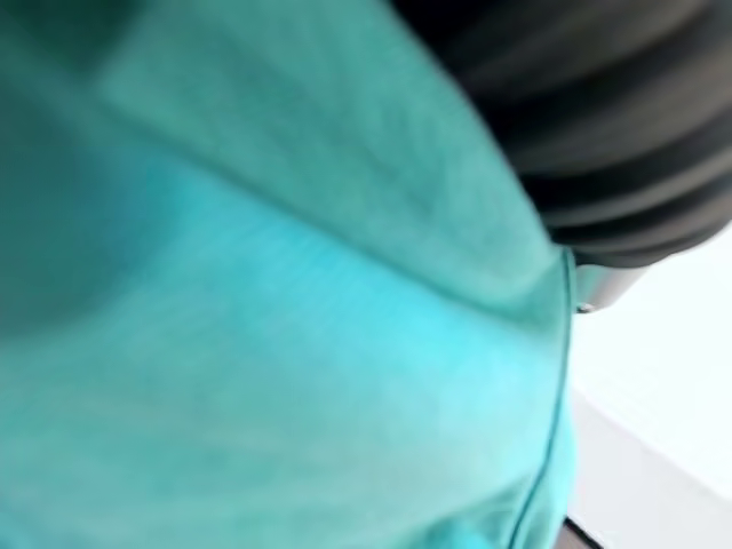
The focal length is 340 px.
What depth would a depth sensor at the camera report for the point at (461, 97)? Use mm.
64 mm
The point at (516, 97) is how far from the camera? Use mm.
63 mm
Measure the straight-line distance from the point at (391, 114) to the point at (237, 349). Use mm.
51 mm
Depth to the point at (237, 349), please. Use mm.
63 mm
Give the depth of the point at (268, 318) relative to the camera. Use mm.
64 mm
